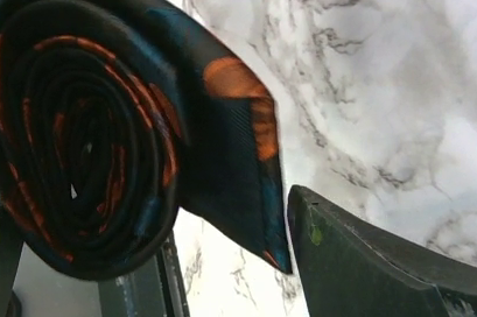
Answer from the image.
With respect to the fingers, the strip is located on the left.
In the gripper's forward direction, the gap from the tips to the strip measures 0.02 m.
